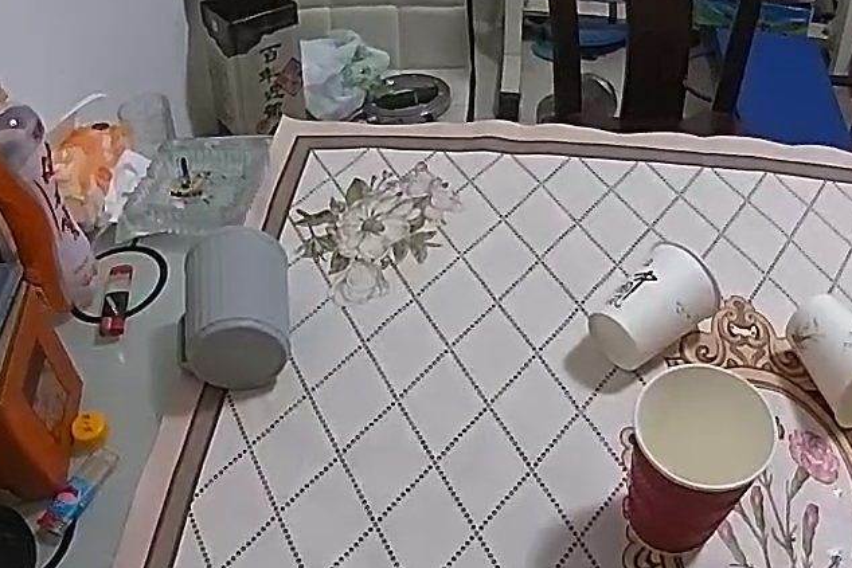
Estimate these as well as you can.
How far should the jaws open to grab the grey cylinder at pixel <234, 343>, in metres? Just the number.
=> 0.078
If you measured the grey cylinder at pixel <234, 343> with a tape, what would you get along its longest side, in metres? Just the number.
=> 0.127
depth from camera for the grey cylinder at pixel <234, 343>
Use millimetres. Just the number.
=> 600
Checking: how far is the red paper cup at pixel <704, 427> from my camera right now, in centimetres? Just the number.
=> 46.3
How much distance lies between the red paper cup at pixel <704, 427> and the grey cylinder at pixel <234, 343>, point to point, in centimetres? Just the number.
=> 33.4
